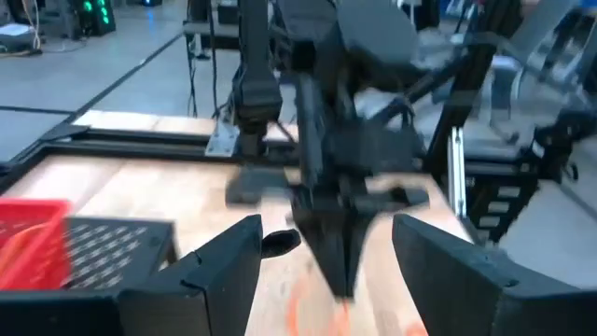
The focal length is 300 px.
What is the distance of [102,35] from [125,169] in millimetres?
4442

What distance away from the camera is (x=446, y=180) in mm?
585

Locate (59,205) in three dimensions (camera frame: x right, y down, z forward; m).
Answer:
(-0.152, 0.022, 0.188)

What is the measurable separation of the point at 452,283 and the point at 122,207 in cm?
48.9

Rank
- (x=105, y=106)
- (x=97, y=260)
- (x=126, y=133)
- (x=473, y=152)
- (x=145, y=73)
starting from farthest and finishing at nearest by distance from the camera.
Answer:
(x=145, y=73) → (x=105, y=106) → (x=473, y=152) → (x=126, y=133) → (x=97, y=260)

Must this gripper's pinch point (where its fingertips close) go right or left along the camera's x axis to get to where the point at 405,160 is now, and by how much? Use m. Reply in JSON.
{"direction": "right", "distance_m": 0.064}

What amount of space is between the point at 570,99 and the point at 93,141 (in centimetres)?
88.6

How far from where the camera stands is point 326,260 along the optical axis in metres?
0.243

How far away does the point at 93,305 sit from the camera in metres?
0.034

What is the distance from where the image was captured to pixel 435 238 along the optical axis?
8.2 cm

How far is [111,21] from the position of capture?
161.91 inches

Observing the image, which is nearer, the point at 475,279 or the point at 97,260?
the point at 475,279

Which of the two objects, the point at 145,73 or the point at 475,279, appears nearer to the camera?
the point at 475,279

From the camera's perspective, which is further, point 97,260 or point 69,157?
point 69,157

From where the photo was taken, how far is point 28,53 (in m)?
3.202

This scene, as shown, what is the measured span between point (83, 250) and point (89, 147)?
0.399 m

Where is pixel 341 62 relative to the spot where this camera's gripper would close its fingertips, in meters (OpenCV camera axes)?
(0.020, -0.098, 0.109)

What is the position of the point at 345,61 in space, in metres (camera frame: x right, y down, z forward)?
(0.032, -0.078, 0.215)

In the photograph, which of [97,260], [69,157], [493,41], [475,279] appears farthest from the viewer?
[69,157]

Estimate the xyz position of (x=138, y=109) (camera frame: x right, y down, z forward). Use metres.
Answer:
(-1.326, -0.500, 2.450)

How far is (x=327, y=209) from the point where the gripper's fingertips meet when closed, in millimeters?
119

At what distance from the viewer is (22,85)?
2591 millimetres

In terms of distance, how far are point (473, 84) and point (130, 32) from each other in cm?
493.3

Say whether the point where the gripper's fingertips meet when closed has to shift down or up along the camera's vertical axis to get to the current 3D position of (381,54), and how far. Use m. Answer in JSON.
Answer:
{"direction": "up", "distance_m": 0.097}

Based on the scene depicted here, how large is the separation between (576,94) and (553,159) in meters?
0.128

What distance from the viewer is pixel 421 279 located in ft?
0.283

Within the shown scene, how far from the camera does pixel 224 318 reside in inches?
2.69
